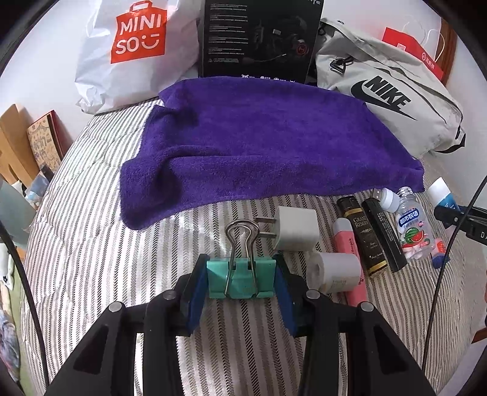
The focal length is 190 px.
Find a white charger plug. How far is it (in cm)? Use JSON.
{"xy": [294, 228], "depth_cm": 11.7}
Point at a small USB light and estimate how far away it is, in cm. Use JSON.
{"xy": [388, 198], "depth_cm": 14.8}
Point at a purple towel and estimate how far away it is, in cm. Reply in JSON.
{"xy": [259, 143], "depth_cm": 19.0}
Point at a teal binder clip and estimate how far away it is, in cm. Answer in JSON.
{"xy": [242, 279], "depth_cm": 10.3}
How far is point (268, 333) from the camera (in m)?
0.100
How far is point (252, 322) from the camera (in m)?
0.104
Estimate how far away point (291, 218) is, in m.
0.122
